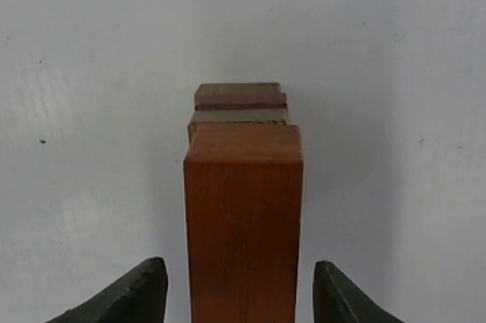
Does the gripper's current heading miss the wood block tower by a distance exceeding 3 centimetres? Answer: No
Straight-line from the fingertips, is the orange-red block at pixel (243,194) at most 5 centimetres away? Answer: Yes
